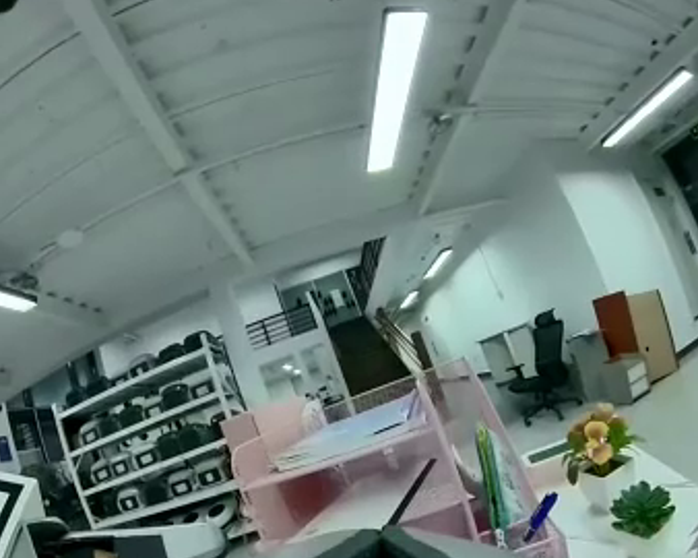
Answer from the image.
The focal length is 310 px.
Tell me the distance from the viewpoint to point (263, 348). Somewhere near 478.7 centimetres.
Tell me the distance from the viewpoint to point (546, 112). Somewhere near 274.9 centimetres.
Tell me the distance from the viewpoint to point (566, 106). Somewhere near 266.3 centimetres.
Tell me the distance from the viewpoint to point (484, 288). Somewhere near 432.6 centimetres.
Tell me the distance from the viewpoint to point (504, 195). Somewhere near 378.4 centimetres.
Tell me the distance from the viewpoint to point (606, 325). Somewhere near 256.3 centimetres.
